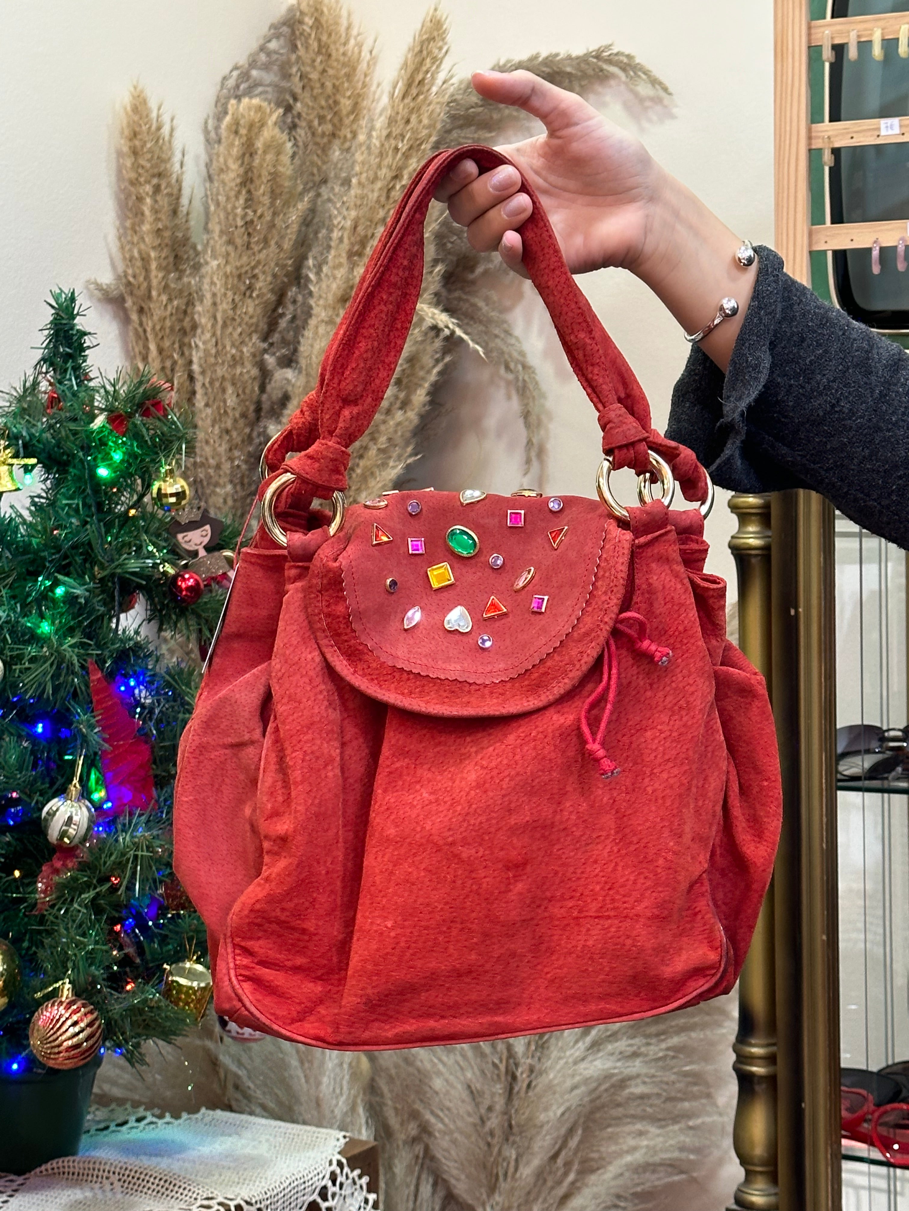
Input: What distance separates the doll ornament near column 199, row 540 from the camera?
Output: 50.2 in
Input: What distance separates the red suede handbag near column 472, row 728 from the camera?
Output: 36.6 in
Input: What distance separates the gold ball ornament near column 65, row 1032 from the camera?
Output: 44.7 in
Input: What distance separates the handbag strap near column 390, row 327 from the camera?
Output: 37.5 in
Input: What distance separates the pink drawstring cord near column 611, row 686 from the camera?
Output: 36.1 in
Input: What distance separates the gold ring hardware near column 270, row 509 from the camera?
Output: 36.9 in
